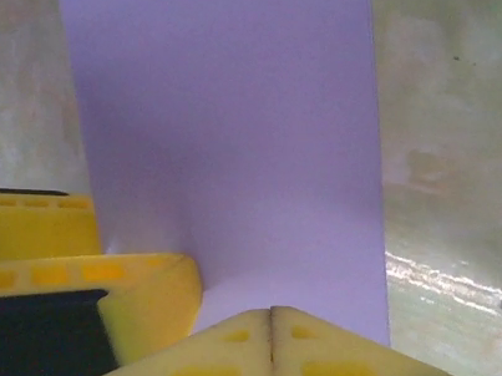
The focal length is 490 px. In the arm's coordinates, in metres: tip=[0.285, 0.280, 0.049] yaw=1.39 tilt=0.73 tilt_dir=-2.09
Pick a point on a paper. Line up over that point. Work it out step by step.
Paper: at (217, 9)
Spot straight below the gripper: (364, 263)
Gap right in the picture ≈ -0.043 m
Gap up in the picture ≈ 0.063 m
Picture right, in the arm's axes = (cos(yaw), sin(yaw)) = (cos(1.39), sin(1.39)) = (0.180, 0.984)
Picture up, in the arm's axes = (-sin(yaw), cos(yaw)) = (-0.984, 0.180)
Move = gap right × picture right + gap up × picture up = -0.043 × (0.180, 0.984) + 0.063 × (-0.984, 0.180) = (-0.070, -0.031) m
Target = tip + move = (0.285, 0.280) + (-0.070, -0.031) = (0.215, 0.249) m
Distance to move = √((-0.070)² + (-0.031)²) = 0.077 m
Lined up before the move (within 0.02 m)? 0.077 ≥ 0.02, so no
